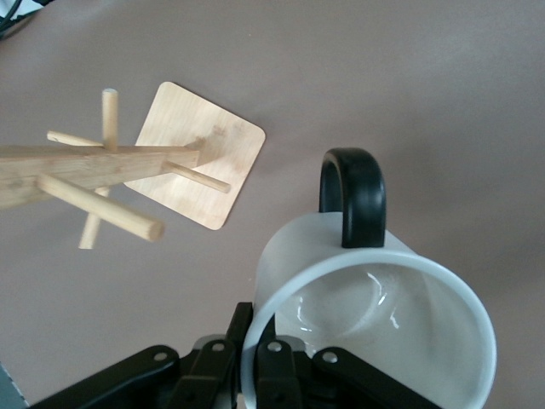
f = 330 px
From the lens, the spot at pixel [358, 54] is about 44 centimeters away.
The spot at pixel [347, 36] lies at roughly 43 centimeters from the camera.
The distance between the camera and the spot at pixel [152, 137] comes out to 46 centimeters.
Comparing the spot at pixel [123, 255] with the spot at pixel [261, 35], the object at greater depth is the spot at pixel [123, 255].
As for the spot at pixel [204, 265] and the spot at pixel [125, 156], the farther away is the spot at pixel [204, 265].
The straight-line distance between the spot at pixel [347, 36] and the spot at pixel [123, 255] is 45 centimeters.
